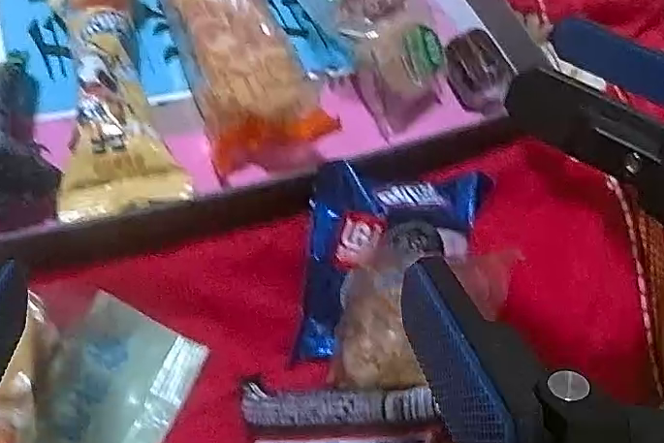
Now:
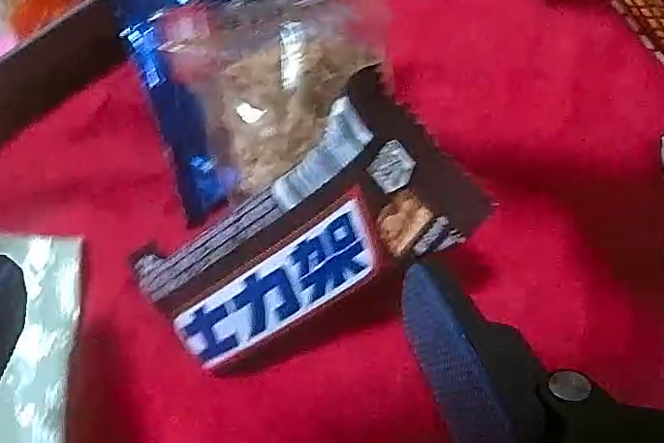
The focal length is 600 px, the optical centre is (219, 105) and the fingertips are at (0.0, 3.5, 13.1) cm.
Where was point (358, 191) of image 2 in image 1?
[436, 429]
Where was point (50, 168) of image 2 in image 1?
[204, 284]
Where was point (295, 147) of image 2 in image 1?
[407, 372]
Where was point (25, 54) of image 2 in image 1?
[232, 197]
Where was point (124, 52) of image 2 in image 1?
[299, 213]
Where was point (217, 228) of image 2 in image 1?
[322, 394]
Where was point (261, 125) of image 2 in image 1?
[390, 343]
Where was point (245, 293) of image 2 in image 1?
out of view
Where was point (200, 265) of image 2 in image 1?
[301, 419]
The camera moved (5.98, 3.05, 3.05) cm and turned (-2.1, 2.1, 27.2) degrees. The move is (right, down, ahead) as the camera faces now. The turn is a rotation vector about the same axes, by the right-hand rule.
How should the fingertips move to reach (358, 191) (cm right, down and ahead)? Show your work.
In image 1: (436, 429)
Lens distortion: too large to triangulate
Depth by eye ≈ 11.4 cm
Right of the camera = (x - centre x) × depth / focal length = (358 - 219) × 11.4 / 600 = 2.6 cm
Down from the camera = (y - centre y) × depth / focal length = (191 - 105) × 11.4 / 600 = 1.6 cm
Offset = (right, down, depth) - fingertips = (2.6, 1.6, 11.4) - (0.0, 3.5, 13.1) = (2.6, -1.9, -1.7) cm
Between the fingers? no
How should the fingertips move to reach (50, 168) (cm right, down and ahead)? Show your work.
In image 1: (204, 284)
Lens distortion: small
Corrected for the turn = (204, 284) rotated by (2.1, -2.1, -27.2) degrees = (261, 253)
Disparity in x = 261 - 50 = 211 px
Pixels from centre = 261 - 219 = 42 px
Depth = (focal length × move right - pixels from centre × move ahead) / disparity = (600 × 5.98 - 42 × 3.05) / 211 = (3588 - 128.1) / 211 = 3459.9 / 211 = 16.4 cm
Right of the camera ≈ -4.8 cm
Down from the camera ≈ 1.8 cm
Offset = (right, down, depth) - fingertips = (-4.8, 1.8, 16.4) - (0.0, 3.5, 13.1) = (-4.8, -1.7, 3.3) cm
Between the fingers? no
